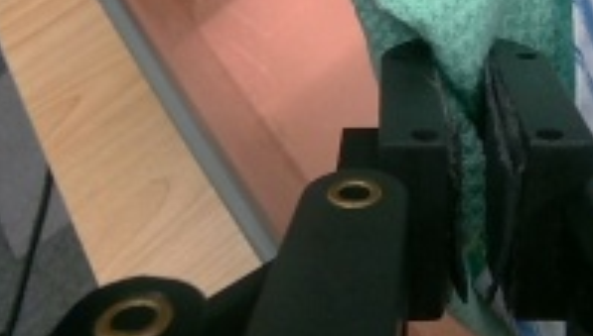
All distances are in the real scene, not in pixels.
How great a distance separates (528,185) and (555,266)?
12 mm

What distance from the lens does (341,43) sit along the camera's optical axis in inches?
10.28

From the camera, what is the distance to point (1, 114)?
1.341m

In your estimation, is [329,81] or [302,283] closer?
[302,283]

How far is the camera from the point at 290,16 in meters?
0.274

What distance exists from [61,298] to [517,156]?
1.162m

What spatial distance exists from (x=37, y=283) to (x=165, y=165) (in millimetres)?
992

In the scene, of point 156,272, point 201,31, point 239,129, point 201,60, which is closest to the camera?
point 239,129

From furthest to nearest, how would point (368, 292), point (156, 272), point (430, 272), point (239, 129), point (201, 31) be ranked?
point (201, 31)
point (156, 272)
point (239, 129)
point (430, 272)
point (368, 292)

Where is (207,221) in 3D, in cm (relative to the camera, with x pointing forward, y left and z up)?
(26.1, 3.3, -2.0)

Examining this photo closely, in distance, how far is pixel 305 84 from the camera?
26.0 cm

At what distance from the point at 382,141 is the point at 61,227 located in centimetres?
119.2

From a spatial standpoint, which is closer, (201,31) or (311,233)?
(311,233)

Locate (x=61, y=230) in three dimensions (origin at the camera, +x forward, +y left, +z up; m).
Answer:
(1.199, 0.390, -0.102)

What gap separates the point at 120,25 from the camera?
19.0cm

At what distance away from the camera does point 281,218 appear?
165mm

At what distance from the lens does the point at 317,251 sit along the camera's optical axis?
0.068 m

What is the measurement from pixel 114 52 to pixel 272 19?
0.079 m

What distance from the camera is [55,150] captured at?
0.993ft

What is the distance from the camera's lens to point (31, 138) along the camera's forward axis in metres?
1.290

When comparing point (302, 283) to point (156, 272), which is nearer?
point (302, 283)

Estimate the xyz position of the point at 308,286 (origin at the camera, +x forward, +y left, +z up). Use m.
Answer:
(0.063, -0.001, -0.011)
